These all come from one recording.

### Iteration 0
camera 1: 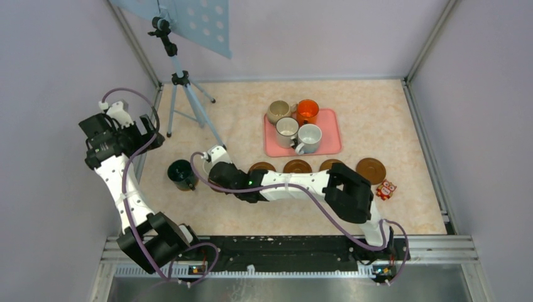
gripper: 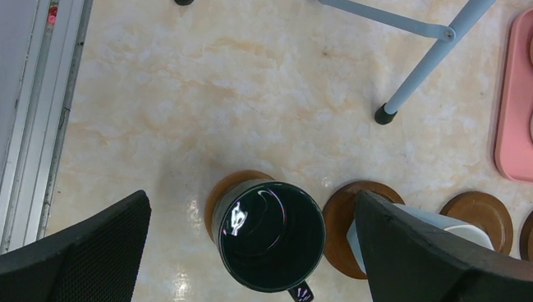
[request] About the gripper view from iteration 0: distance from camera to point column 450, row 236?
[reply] As far as I can tell, point column 450, row 236 is 9.8 cm from the camera.

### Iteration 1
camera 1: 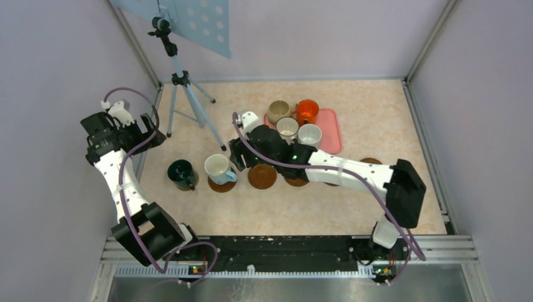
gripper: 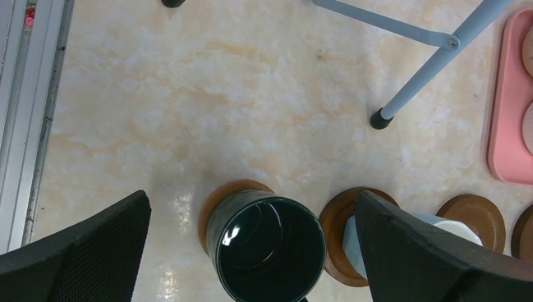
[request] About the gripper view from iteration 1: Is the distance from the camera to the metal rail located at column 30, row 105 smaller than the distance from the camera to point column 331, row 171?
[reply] Yes
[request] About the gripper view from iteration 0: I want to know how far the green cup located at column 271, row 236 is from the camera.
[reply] As far as I can tell, the green cup located at column 271, row 236 is 36.2 cm from the camera.
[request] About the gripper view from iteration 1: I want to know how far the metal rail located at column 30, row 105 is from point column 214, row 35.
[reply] The Euclidean distance from the metal rail located at column 30, row 105 to point column 214, row 35 measures 17.8 cm.
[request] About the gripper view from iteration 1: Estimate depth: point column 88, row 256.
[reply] In camera coordinates, point column 88, row 256 has a depth of 9.0 cm.
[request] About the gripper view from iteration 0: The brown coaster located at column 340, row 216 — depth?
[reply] As far as I can tell, the brown coaster located at column 340, row 216 is 38.6 cm from the camera.
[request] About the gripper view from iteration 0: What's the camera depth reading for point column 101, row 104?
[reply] The picture puts point column 101, row 104 at a depth of 33.1 cm.
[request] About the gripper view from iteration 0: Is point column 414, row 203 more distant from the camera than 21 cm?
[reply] Yes
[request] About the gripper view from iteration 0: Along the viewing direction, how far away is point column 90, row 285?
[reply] Point column 90, row 285 lies at roughly 9.2 cm from the camera.
